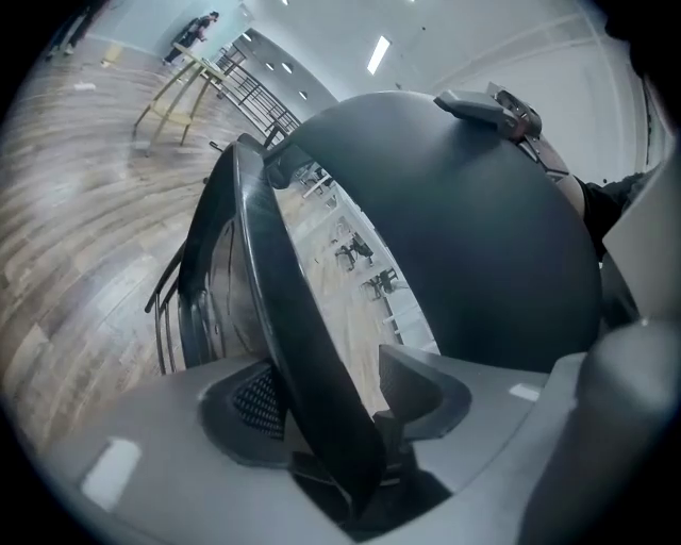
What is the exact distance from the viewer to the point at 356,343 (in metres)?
1.555

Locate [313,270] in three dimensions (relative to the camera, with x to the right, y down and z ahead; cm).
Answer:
(-27.2, 2.1, 168.3)

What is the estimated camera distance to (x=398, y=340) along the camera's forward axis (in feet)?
9.019

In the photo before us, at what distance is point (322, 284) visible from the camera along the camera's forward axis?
1.678 metres

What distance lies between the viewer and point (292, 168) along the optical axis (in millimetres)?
1124

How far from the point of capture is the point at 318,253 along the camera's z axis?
204.1 centimetres

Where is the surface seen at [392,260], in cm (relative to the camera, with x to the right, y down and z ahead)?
(32.9, -5.4, 96.8)

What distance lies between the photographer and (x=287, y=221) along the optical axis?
1836 mm

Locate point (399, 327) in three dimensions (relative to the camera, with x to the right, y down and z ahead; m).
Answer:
(1.129, 1.094, 2.802)

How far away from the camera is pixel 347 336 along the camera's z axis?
1.481 meters

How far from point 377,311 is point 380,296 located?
0.617m

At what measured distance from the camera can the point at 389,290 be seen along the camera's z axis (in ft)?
9.613

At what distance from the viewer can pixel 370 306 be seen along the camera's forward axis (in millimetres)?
2597
